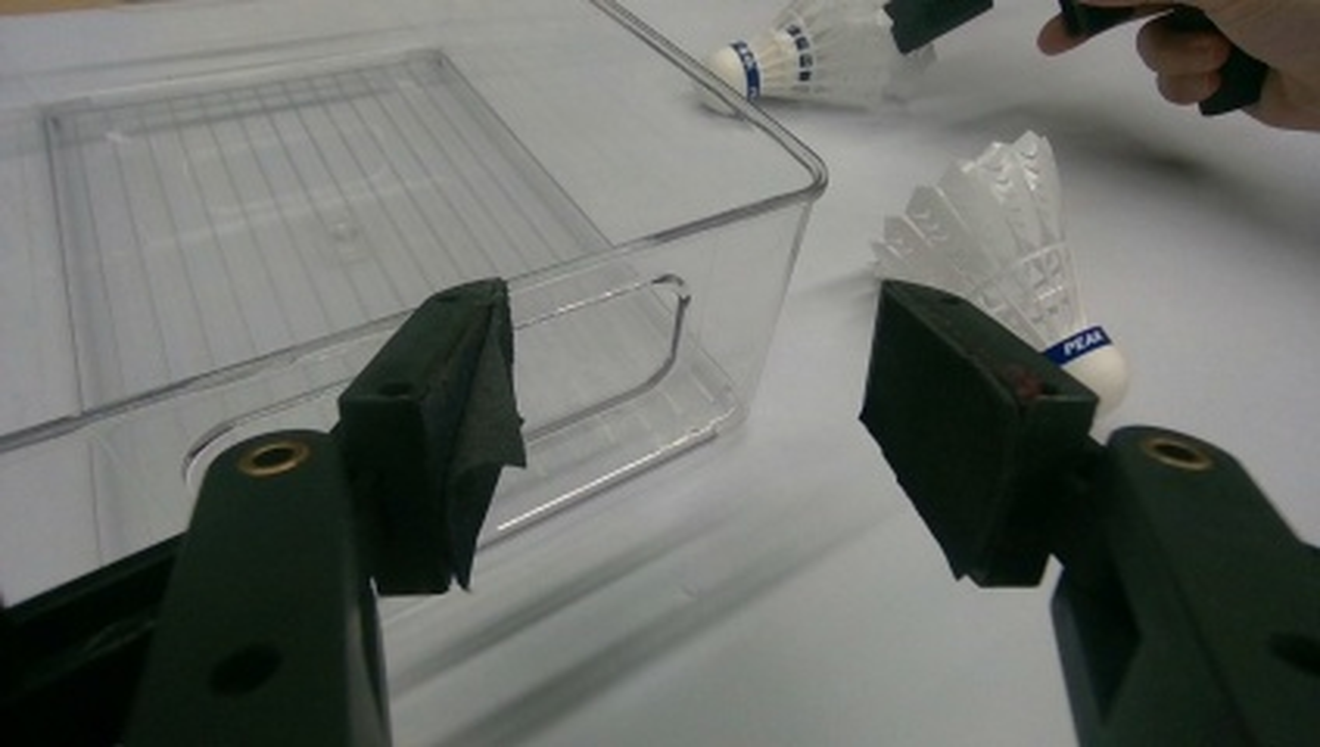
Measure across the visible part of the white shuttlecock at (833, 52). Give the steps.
Actual size: about 10.2 cm
Edges: (717, 52), (932, 52)
Size in the image = 932 - 717 = 215 px
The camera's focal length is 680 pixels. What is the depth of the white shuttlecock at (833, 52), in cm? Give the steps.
Distance from the camera = focal length * actual size / size in the image = 680 * 10.2 / 215 = 32.3 cm
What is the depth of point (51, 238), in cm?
21.5
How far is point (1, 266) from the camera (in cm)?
20.5
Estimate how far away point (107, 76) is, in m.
0.281
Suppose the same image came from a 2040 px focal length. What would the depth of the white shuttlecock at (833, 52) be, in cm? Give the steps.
Distance from the camera = focal length * actual size / size in the image = 2040 * 10.2 / 215 = 96.8 cm
